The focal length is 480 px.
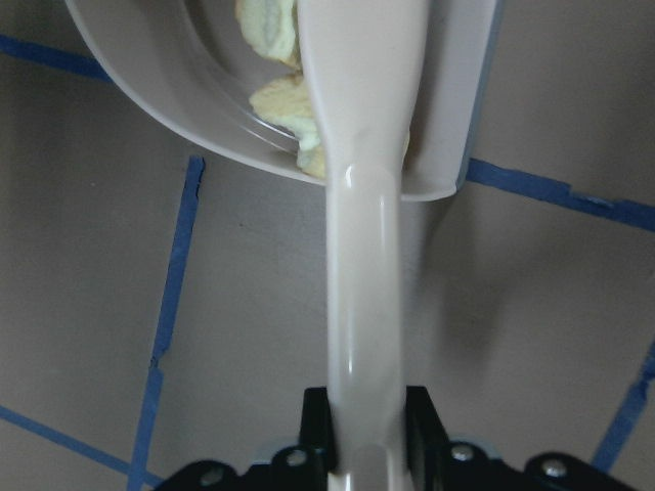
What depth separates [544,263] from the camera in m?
0.243

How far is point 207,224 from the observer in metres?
0.272

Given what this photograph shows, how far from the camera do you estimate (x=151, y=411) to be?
0.999 feet

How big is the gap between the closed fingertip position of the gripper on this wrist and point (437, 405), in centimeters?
12.5

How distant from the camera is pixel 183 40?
0.790ft

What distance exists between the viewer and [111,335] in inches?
11.74

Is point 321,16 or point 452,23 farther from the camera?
point 452,23

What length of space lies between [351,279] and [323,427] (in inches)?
1.68

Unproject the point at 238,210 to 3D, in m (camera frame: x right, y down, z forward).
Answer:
(-0.051, -0.020, 0.267)

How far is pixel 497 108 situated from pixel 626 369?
15.1 cm

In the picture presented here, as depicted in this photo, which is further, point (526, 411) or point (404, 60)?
point (526, 411)

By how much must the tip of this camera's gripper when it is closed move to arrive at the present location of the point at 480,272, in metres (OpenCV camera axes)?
(0.067, -0.043, 0.090)

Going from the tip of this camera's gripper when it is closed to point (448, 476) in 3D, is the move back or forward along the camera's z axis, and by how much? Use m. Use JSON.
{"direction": "back", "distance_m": 0.055}

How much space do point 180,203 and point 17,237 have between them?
0.113m

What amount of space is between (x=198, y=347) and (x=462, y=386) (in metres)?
0.156

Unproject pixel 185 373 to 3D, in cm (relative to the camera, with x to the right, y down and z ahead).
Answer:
(-8.9, 7.9, 29.4)

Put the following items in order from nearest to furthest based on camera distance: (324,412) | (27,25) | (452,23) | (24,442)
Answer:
1. (324,412)
2. (452,23)
3. (27,25)
4. (24,442)

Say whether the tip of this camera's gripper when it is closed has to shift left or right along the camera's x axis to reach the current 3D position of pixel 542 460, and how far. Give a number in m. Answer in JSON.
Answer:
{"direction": "right", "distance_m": 0.036}

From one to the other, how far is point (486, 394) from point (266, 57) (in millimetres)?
207

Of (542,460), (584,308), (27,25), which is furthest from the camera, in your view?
(27,25)

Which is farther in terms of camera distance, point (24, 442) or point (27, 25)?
point (24, 442)

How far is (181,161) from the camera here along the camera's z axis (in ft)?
0.874

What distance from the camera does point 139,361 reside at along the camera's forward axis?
29.8 cm

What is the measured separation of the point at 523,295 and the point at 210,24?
0.699 ft

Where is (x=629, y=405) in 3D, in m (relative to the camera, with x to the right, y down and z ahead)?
(0.158, 0.084, 0.249)

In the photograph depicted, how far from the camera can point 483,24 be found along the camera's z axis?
221 mm

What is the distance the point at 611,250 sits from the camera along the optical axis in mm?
235
